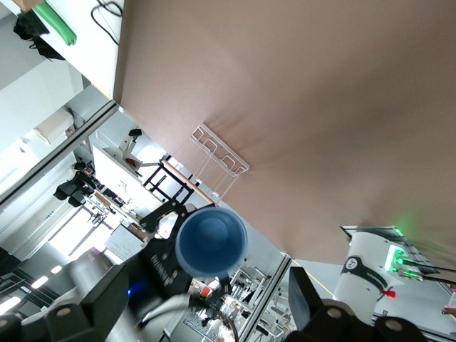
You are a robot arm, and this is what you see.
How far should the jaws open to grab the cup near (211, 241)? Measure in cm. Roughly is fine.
About 7 centimeters
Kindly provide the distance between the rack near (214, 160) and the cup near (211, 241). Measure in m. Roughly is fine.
About 0.81 meters
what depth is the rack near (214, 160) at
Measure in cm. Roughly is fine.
About 109 centimeters
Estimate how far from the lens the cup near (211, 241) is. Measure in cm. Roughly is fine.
About 29 centimeters
